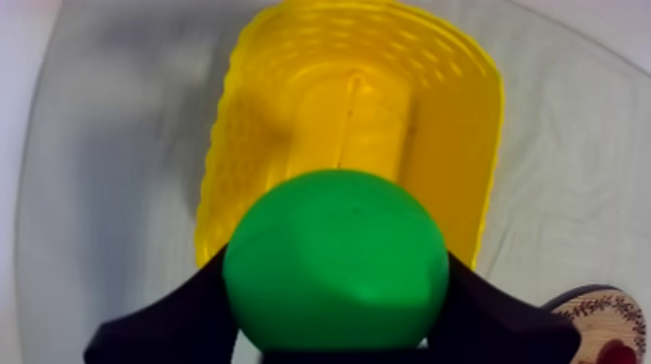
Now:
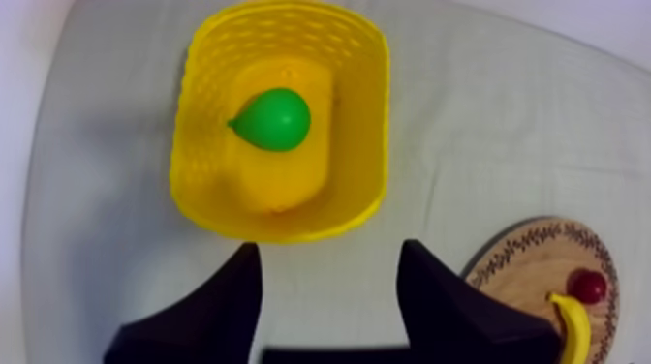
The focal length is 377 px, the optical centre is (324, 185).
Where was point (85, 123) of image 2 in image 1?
[90, 106]
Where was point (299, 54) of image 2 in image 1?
[374, 60]
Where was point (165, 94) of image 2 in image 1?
[192, 82]
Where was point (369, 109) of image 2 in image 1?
[460, 164]
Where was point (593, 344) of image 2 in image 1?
out of view
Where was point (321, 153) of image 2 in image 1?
hidden
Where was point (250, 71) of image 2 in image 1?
[307, 72]
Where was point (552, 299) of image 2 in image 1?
out of view
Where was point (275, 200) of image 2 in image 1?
hidden
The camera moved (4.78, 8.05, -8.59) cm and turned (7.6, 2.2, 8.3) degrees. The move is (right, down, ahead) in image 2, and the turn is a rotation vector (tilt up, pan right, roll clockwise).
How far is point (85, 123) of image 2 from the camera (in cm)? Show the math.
In image 1: (90, 106)
Lens distortion: too large to triangulate
Depth ~ 42.2 cm
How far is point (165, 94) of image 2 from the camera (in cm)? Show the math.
In image 1: (192, 82)
Lens distortion: too large to triangulate
Depth ~ 43.4 cm
